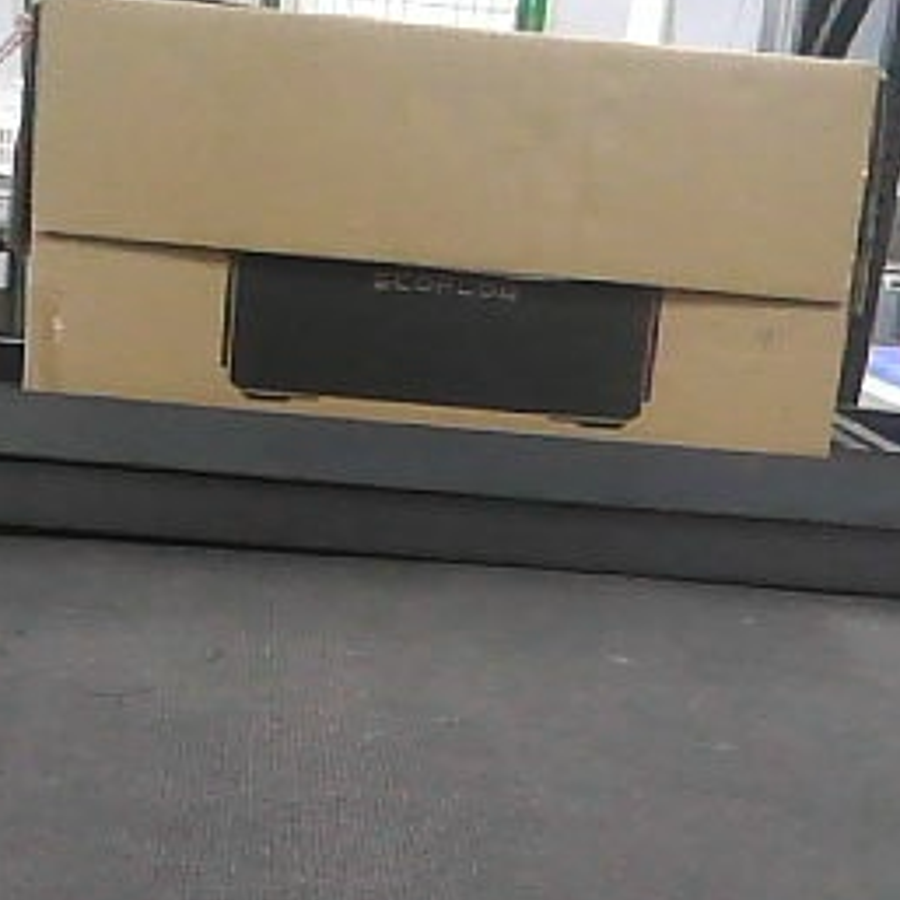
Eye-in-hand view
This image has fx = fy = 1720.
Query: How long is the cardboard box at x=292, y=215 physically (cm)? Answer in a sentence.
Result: Lengthwise, the cardboard box at x=292, y=215 comes in at around 45.6 cm.
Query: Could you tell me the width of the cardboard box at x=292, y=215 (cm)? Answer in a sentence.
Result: The cardboard box at x=292, y=215 measures 20.9 cm across.
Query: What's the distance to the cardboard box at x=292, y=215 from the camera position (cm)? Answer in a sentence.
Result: Seen from the camera, the cardboard box at x=292, y=215 lies at a depth of 93.6 cm.
